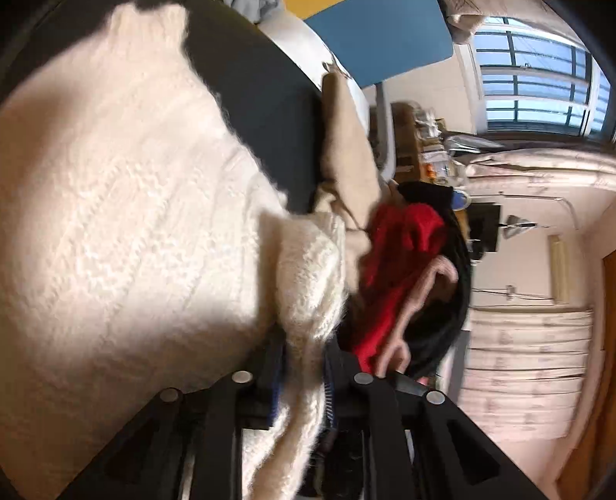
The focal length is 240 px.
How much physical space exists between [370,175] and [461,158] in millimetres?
1359

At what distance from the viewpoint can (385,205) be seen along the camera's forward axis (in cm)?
35.6

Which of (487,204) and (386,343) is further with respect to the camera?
(487,204)

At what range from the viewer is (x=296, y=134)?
0.255m

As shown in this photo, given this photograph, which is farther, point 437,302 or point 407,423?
point 437,302

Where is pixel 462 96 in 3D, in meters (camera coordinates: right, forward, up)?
(0.847, 0.900, 0.869)

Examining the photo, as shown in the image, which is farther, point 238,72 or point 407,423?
point 238,72

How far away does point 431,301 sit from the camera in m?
0.316

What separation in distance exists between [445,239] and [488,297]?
2.827m

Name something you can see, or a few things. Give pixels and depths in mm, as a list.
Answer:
- dark table (262, 95): 211 mm

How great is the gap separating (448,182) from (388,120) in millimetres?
786

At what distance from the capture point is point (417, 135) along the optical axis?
1045 millimetres

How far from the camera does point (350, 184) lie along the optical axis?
29.7cm

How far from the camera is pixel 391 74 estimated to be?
2.223ft

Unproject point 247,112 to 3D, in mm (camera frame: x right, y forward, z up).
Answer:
(-56, 195, 133)

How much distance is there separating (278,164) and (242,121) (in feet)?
0.191

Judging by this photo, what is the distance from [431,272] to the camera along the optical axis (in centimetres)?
28.9

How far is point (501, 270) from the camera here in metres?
2.151
